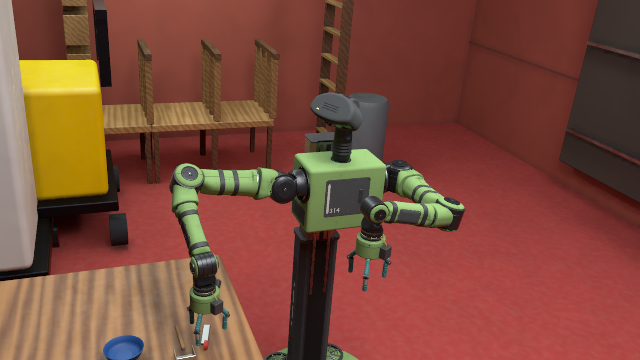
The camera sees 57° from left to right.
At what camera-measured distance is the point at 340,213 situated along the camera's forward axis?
196.7 cm

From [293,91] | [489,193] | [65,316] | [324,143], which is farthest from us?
[293,91]

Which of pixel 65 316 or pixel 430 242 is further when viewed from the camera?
pixel 430 242

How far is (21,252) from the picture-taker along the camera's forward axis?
2970 mm

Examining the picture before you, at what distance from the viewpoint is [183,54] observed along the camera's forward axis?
531.4cm

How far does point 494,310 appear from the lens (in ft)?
11.11

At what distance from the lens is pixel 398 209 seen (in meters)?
1.66

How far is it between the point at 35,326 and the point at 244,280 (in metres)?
1.75

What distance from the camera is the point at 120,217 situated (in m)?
3.67

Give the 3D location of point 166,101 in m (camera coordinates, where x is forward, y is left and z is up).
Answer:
(5.428, 1.400, 0.716)

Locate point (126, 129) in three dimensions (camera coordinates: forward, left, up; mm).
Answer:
(4366, 1420, 371)

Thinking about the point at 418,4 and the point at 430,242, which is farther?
the point at 418,4

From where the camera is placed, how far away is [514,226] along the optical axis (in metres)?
4.39

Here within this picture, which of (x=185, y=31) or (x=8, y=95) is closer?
(x=8, y=95)

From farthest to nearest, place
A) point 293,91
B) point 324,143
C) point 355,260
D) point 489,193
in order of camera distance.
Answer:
point 293,91
point 489,193
point 355,260
point 324,143

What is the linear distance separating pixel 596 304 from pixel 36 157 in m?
3.37

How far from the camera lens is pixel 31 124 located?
3.31 m

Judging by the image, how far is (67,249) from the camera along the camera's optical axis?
3.65m

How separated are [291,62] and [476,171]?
2012 mm

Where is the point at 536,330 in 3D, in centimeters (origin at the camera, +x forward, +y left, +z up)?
(324.3, -118.0, -82.0)

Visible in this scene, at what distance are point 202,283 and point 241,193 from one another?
1.061ft

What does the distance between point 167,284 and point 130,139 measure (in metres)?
3.69

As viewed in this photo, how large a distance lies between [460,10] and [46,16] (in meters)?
3.91
